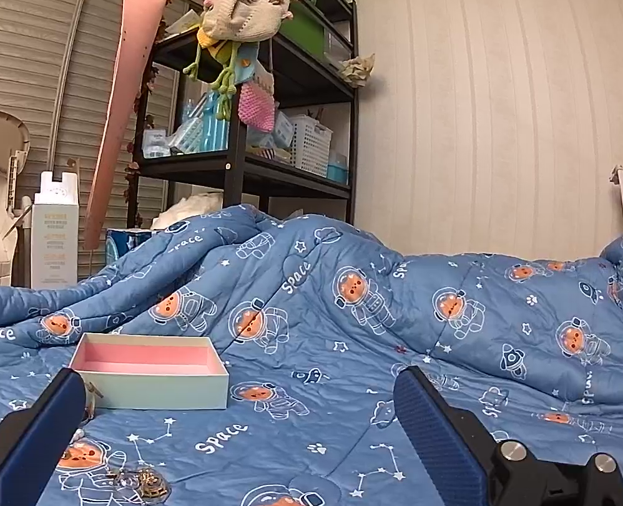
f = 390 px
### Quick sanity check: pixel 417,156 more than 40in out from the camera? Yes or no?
Yes.

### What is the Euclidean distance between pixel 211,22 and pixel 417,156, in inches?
Roughly 39.3in.

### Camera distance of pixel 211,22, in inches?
Roughly 34.0in.

